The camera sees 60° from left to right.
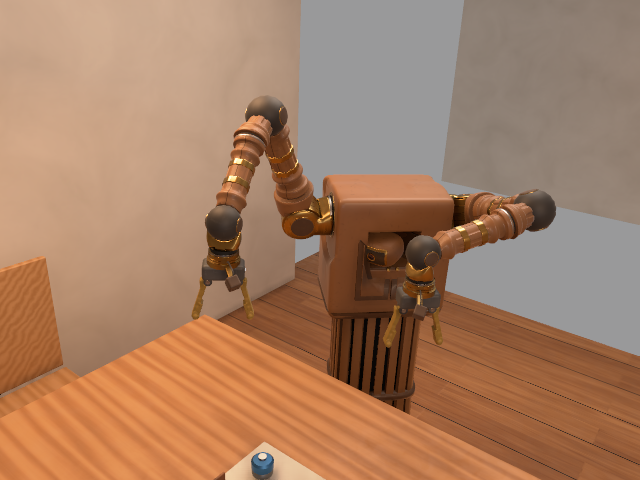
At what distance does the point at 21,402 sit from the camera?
169.4cm

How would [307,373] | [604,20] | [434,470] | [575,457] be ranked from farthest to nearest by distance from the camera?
[604,20]
[575,457]
[307,373]
[434,470]

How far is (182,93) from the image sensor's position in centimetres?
245.0

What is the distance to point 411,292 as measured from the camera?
1.158 meters

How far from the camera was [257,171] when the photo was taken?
2.976m

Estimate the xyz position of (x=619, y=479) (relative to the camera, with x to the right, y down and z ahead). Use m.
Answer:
(1.125, 0.900, 2.092)

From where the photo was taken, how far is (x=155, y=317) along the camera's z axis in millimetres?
2670

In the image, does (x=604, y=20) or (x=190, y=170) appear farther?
(x=604, y=20)

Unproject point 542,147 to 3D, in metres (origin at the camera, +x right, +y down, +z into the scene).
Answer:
(1.994, -0.829, 4.991)

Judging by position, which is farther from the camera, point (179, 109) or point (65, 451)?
point (179, 109)

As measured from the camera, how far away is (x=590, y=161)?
4.782 m

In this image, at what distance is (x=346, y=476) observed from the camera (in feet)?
3.611

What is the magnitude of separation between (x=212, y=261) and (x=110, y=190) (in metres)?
1.347

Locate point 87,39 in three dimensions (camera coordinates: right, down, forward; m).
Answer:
(-0.854, -0.736, 2.045)

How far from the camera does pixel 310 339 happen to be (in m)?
2.892

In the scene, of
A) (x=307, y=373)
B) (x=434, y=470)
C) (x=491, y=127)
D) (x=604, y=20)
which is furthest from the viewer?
(x=491, y=127)

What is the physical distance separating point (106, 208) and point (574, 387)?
2.246m

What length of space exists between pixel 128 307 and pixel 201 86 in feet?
3.460

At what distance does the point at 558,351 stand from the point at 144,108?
232.8 cm

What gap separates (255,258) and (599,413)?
73.32 inches

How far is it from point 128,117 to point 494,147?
12.692 ft

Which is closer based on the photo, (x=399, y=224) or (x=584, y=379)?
(x=399, y=224)

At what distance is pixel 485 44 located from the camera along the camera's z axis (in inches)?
198.24
